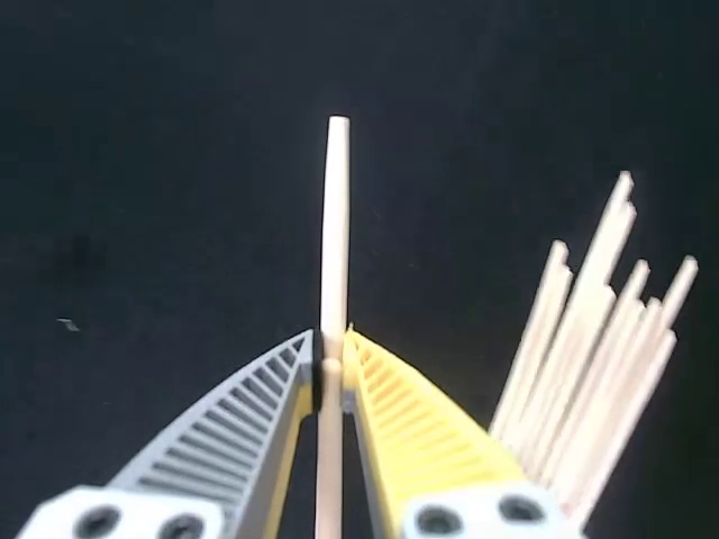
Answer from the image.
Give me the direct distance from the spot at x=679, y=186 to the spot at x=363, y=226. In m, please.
The 3D distance between the spot at x=679, y=186 and the spot at x=363, y=226 comes to 0.15 m.
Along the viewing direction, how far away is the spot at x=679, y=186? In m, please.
The spot at x=679, y=186 is at a depth of 0.24 m.
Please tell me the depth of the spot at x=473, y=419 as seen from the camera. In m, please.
From where the picture was taken, the spot at x=473, y=419 is about 0.24 m away.
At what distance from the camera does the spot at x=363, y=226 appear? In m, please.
In camera coordinates, the spot at x=363, y=226 has a depth of 0.25 m.
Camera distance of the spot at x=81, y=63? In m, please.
The estimated depth of the spot at x=81, y=63 from the camera is 0.27 m.
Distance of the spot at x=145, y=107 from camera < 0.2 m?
No.
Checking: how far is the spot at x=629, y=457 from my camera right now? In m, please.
Seen from the camera, the spot at x=629, y=457 lies at a depth of 0.23 m.
